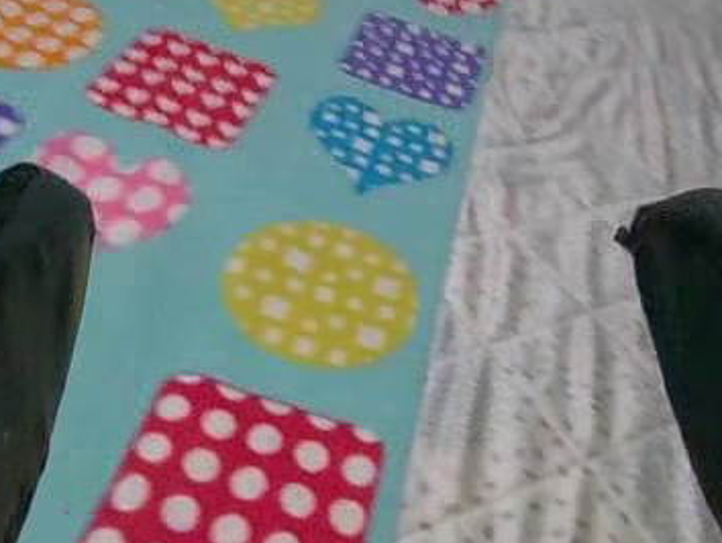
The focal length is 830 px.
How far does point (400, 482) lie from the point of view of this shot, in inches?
19.4 in
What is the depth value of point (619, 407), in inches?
22.8 in
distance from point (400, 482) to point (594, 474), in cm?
12.8 cm
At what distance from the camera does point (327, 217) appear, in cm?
64.3 cm
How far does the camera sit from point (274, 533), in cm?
45.3 cm
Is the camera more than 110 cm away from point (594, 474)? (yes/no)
no
